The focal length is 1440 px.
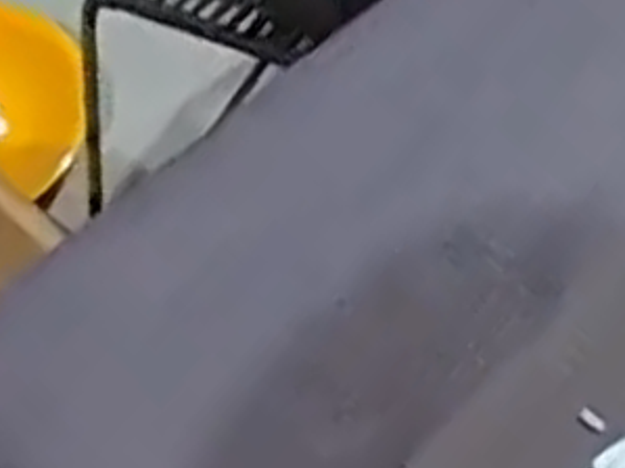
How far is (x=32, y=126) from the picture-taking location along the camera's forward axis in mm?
1236

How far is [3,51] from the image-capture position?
4.046ft

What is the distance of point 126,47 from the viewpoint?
77.2cm

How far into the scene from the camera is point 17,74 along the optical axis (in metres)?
1.227

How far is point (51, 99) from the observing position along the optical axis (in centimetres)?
122.8

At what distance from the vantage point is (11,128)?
124.7cm
